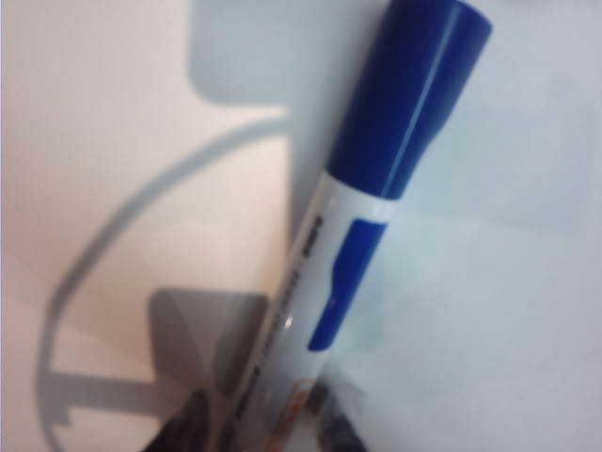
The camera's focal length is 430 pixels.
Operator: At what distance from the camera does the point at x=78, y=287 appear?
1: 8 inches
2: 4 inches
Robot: 2
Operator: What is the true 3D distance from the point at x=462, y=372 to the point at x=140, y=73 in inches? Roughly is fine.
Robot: 4 inches
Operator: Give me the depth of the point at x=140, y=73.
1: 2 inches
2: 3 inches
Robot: 2
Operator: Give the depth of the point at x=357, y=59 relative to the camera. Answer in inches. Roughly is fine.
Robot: 3 inches
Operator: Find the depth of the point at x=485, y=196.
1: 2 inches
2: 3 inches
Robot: 2
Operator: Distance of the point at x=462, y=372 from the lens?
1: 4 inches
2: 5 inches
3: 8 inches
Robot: 1
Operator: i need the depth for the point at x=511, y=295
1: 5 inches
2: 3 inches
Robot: 2
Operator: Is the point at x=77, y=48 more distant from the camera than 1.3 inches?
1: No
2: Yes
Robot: 2
